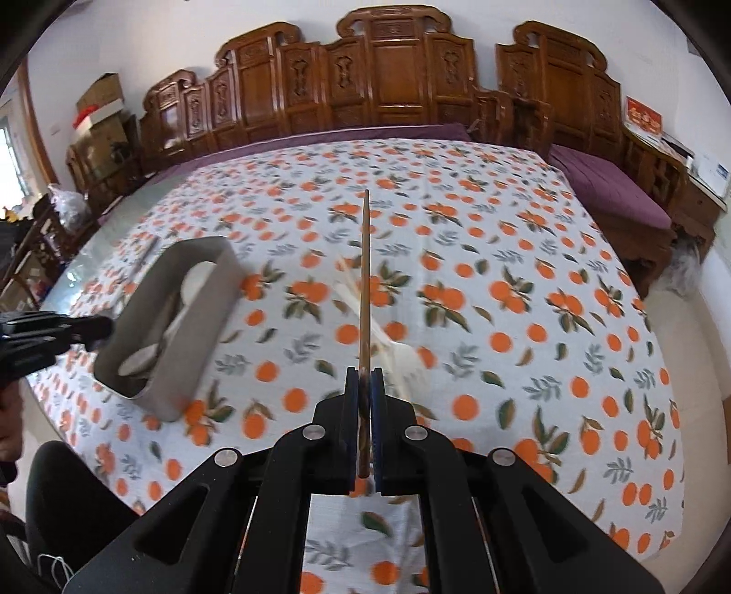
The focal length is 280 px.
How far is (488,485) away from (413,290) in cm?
23.0

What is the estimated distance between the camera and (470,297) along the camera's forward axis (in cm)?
26.6

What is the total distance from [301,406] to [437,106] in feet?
4.287

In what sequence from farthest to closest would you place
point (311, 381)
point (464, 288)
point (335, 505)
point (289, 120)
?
point (289, 120), point (464, 288), point (311, 381), point (335, 505)

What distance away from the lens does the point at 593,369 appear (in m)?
0.195

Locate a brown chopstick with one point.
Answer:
(364, 273)

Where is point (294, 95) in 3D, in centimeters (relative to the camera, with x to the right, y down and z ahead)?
(-34.1, -105.0, 106.3)

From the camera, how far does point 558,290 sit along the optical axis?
0.258 m

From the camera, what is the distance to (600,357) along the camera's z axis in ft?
0.658

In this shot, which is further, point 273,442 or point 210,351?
point 210,351

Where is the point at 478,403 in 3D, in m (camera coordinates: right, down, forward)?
(0.089, 0.074, 0.198)

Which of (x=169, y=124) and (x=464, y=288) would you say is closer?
(x=464, y=288)

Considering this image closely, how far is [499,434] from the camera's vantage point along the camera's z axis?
0.179 m

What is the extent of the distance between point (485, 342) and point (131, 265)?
1.958 feet

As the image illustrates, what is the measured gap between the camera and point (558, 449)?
160 millimetres

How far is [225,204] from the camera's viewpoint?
0.480 meters

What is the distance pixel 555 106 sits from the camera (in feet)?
2.665

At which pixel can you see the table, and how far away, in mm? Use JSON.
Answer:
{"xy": [502, 238], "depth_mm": 322}

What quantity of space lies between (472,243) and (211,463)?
1.098 ft
